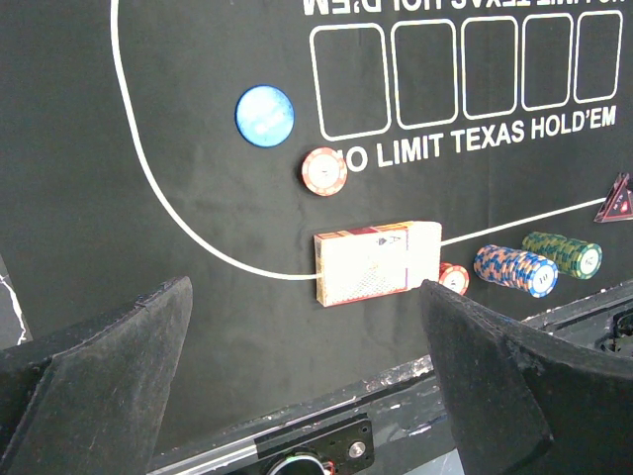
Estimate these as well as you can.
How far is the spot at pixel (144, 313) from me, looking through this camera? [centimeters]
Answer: The spot at pixel (144, 313) sits about 10.3 centimeters away.
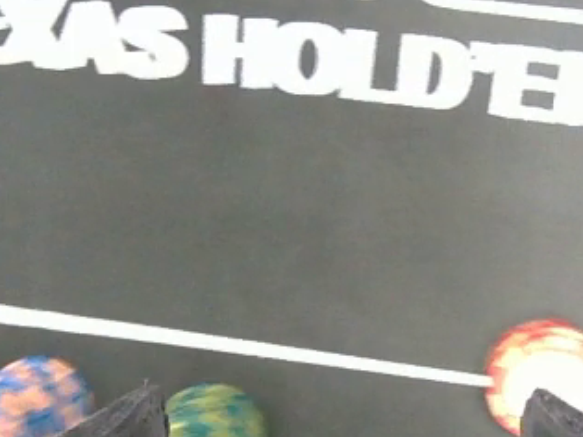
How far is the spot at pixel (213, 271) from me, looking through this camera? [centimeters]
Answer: The spot at pixel (213, 271) sits about 26.8 centimeters away.
